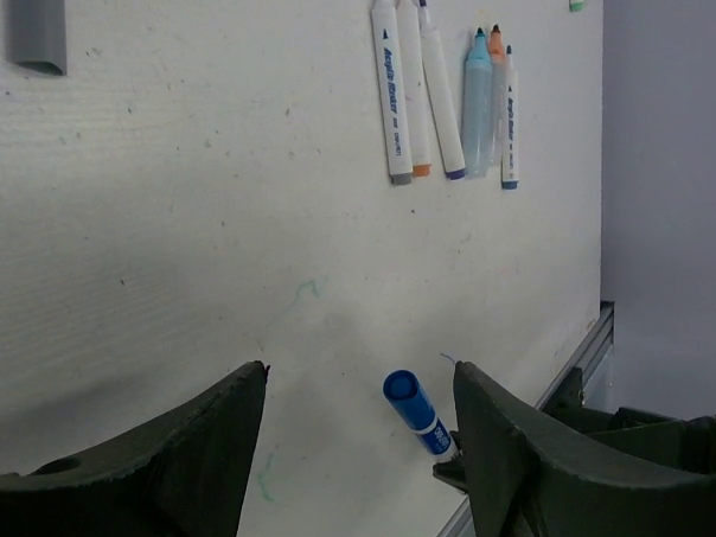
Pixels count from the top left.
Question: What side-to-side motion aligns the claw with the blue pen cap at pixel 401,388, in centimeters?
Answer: Best guess: 1.4 cm to the right.

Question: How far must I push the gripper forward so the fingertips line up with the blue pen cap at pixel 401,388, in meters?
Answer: 0.016 m.

